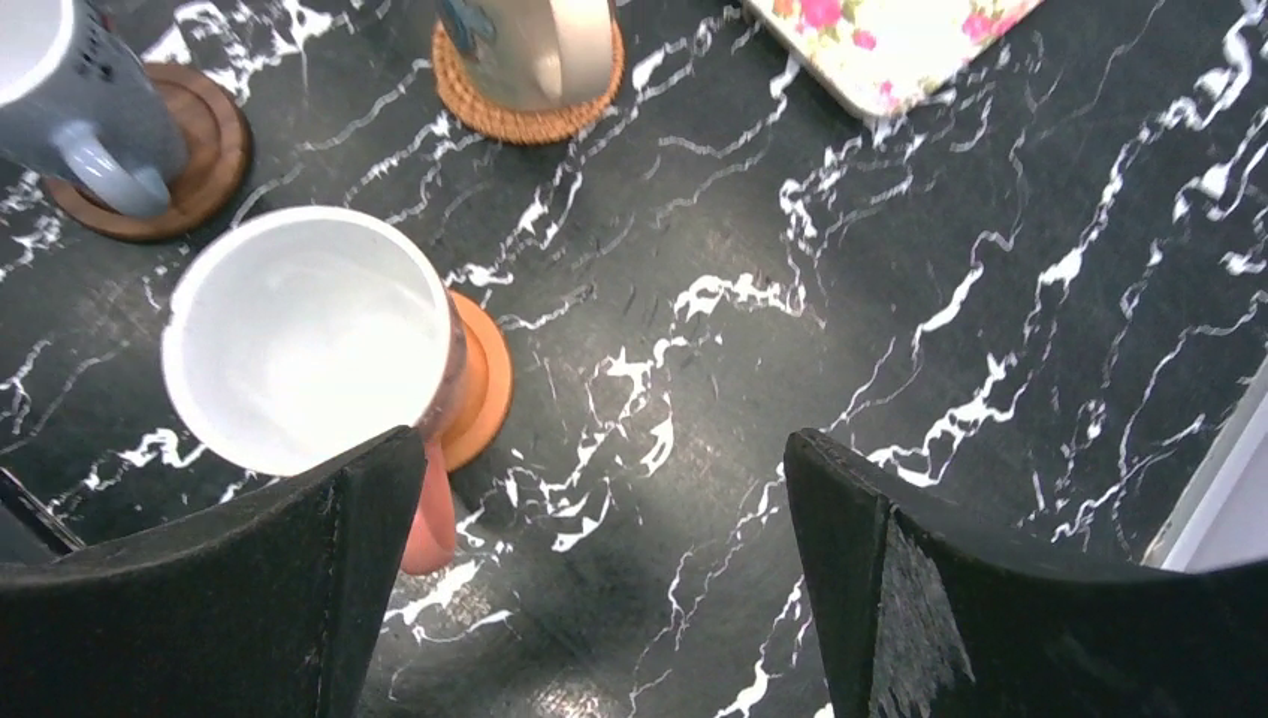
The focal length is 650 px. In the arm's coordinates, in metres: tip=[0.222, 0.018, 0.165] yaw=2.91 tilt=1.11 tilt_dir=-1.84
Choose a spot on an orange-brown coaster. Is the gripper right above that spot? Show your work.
Orange-brown coaster: at (468, 434)
Going straight down, the gripper lands at: (589, 481)
Error right in the image ~ -0.054 m
Error up in the image ~ 0.020 m
Image right, in the arm's axes = (cos(yaw), sin(yaw)) = (cos(2.91), sin(2.91)) = (-0.973, 0.230)
Image up, in the arm's axes = (-sin(yaw), cos(yaw)) = (-0.230, -0.973)
Move = error right * image right + error up * image up = -0.054 * (-0.973, 0.230) + 0.020 * (-0.230, -0.973) = (0.048, -0.032) m
Target = tip + move = (0.222, 0.018) + (0.048, -0.032) = (0.270, -0.014) m
Length of the move = sqrt(0.048**2 + (-0.032)**2) = 0.058 m
Lined up (within 0.02 m)? 0.058 >= 0.02, so no
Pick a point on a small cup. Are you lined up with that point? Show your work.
Small cup: at (90, 133)
Going straight down, the gripper lands at: (589, 481)
Error right in the image ~ -0.182 m
Error up in the image ~ 0.121 m
Image right, in the arm's axes = (cos(yaw), sin(yaw)) = (cos(2.91), sin(2.91)) = (-0.973, 0.230)
Image up, in the arm's axes = (-sin(yaw), cos(yaw)) = (-0.230, -0.973)
Move = error right * image right + error up * image up = -0.182 * (-0.973, 0.230) + 0.121 * (-0.230, -0.973) = (0.149, -0.160) m
Target = tip + move = (0.222, 0.018) + (0.149, -0.160) = (0.371, -0.142) m
Length of the move = sqrt(0.149**2 + (-0.160)**2) = 0.219 m
Lined up (within 0.02 m)? 0.219 >= 0.02, so no
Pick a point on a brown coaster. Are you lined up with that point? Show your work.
Brown coaster: at (208, 118)
Going straight down, the gripper lands at: (589, 481)
Error right in the image ~ -0.182 m
Error up in the image ~ 0.171 m
Image right, in the arm's axes = (cos(yaw), sin(yaw)) = (cos(2.91), sin(2.91)) = (-0.973, 0.230)
Image up, in the arm's axes = (-sin(yaw), cos(yaw)) = (-0.230, -0.973)
Move = error right * image right + error up * image up = -0.182 * (-0.973, 0.230) + 0.171 * (-0.230, -0.973) = (0.138, -0.208) m
Target = tip + move = (0.222, 0.018) + (0.138, -0.208) = (0.360, -0.190) m
Length of the move = sqrt(0.138**2 + (-0.208)**2) = 0.250 m
Lined up (within 0.02 m)? 0.250 >= 0.02, so no
